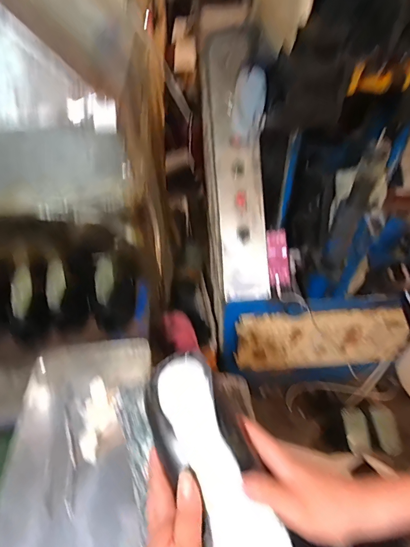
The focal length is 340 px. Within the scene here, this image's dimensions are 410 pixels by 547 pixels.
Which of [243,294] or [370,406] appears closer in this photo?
[243,294]

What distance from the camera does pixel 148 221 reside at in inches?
25.61

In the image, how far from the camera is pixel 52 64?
441mm

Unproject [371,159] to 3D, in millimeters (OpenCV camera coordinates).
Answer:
(352, -239, 716)

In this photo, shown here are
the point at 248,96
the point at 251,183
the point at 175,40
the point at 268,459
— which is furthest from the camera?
the point at 175,40

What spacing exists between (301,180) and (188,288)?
0.551 meters

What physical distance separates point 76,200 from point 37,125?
0.454ft

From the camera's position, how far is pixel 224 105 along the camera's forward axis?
947 millimetres

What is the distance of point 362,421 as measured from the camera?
121.9 centimetres

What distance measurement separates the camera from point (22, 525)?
50.0 cm

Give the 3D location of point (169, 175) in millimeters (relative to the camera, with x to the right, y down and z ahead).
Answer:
(-182, -497, 1731)

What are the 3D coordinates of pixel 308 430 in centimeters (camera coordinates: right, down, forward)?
(33.0, 50.2, 108.6)

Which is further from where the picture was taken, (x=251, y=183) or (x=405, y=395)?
(x=405, y=395)

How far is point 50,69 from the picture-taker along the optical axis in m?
0.443

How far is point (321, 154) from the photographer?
106.3 cm

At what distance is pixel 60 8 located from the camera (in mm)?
511

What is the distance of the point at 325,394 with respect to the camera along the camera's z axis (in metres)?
1.360

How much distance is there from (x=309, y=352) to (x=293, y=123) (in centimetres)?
72.7

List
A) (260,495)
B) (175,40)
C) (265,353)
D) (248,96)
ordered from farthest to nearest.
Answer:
(175,40), (265,353), (248,96), (260,495)

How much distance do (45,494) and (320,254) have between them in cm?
85.5

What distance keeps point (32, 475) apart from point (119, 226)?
0.440 m

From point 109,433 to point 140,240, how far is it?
345 mm

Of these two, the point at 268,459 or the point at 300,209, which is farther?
the point at 300,209
